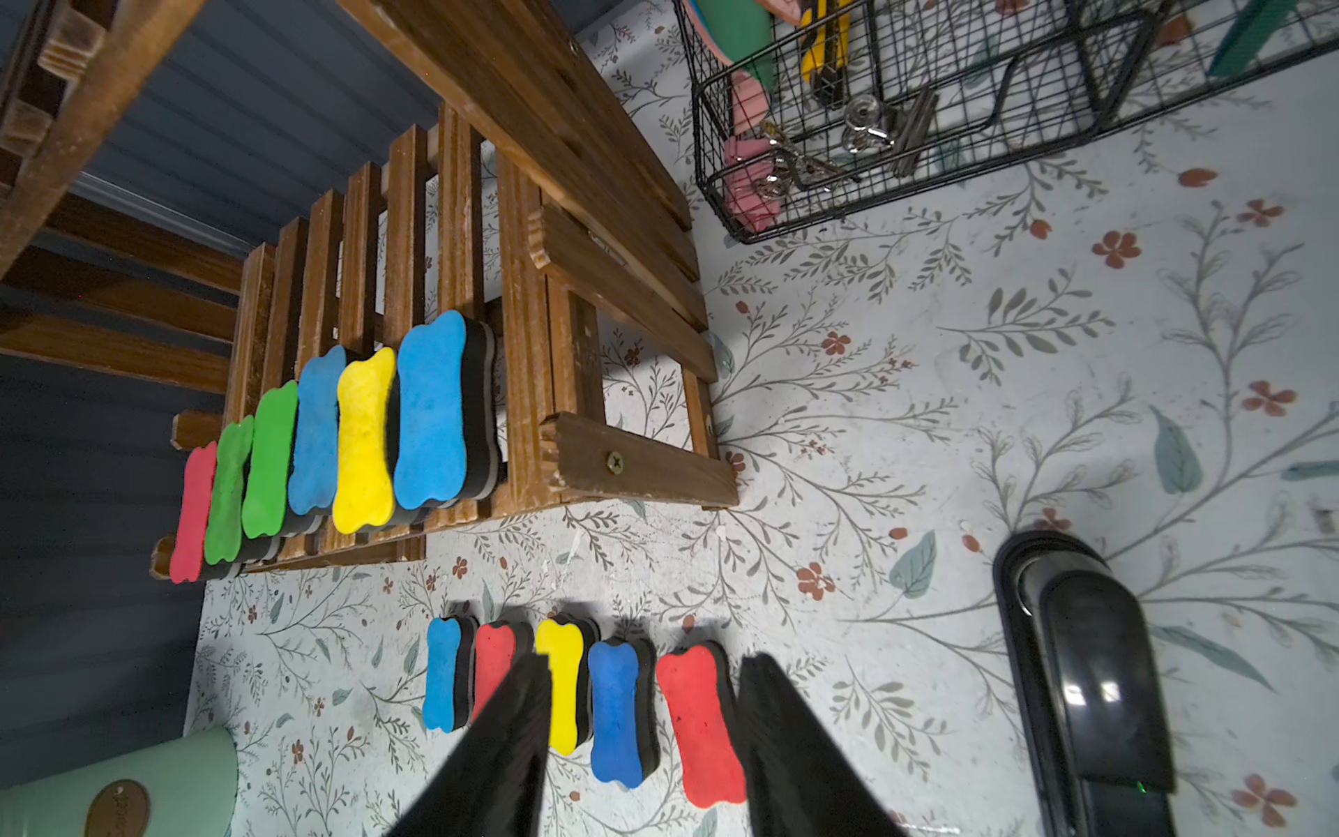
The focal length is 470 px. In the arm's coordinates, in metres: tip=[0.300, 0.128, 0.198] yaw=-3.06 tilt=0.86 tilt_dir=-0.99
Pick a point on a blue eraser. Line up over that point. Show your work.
Blue eraser: pixel (625, 757)
Spot straight below the gripper: (821, 598)
Gap right in the picture ≈ -0.113 m
Gap up in the picture ≈ -0.085 m
Picture right, in the arm's axes = (cos(yaw), sin(yaw)) = (cos(-3.06), sin(-3.06)) = (-0.997, -0.082)
Picture up, in the arm's axes = (-sin(yaw), cos(yaw)) = (0.082, -0.997)
Move = gap right × picture right + gap up × picture up = -0.113 × (-0.997, -0.082) + (-0.085) × (0.082, -0.997) = (0.106, 0.094) m
Goal = tip + move = (0.300, 0.128) + (0.106, 0.094) = (0.406, 0.222) m
Distance to move = √(0.106² + 0.094²) = 0.142 m
Lined up already (within 0.02 m)? 0.142 ≥ 0.02, so no
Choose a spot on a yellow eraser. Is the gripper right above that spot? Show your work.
Yellow eraser: pixel (365, 492)
Spot straight below the gripper: (821, 598)
Gap right in the picture ≈ -0.146 m
Gap up in the picture ≈ 0.044 m
Picture right, in the arm's axes = (cos(yaw), sin(yaw)) = (cos(-3.06), sin(-3.06)) = (-0.997, -0.082)
Picture up, in the arm's axes = (-sin(yaw), cos(yaw)) = (0.082, -0.997)
Move = gap right × picture right + gap up × picture up = -0.146 × (-0.997, -0.082) + 0.044 × (0.082, -0.997) = (0.149, -0.032) m
Goal = tip + move = (0.300, 0.128) + (0.149, -0.032) = (0.449, 0.096) m
Distance to move = √(0.149² + (-0.032)²) = 0.152 m
Lined up (within 0.02 m)? 0.152 ≥ 0.02, so no
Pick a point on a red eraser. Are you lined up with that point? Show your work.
Red eraser: pixel (188, 553)
Spot straight below the gripper: (821, 598)
Gap right in the picture ≈ -0.303 m
Gap up in the picture ≈ 0.019 m
Picture right, in the arm's axes = (cos(yaw), sin(yaw)) = (cos(-3.06), sin(-3.06)) = (-0.997, -0.082)
Picture up, in the arm's axes = (-sin(yaw), cos(yaw)) = (0.082, -0.997)
Move = gap right × picture right + gap up × picture up = -0.303 × (-0.997, -0.082) + 0.019 × (0.082, -0.997) = (0.304, 0.006) m
Goal = tip + move = (0.300, 0.128) + (0.304, 0.006) = (0.604, 0.134) m
Distance to move = √(0.304² + 0.006²) = 0.304 m
Lined up (within 0.02 m)? 0.304 ≥ 0.02, so no
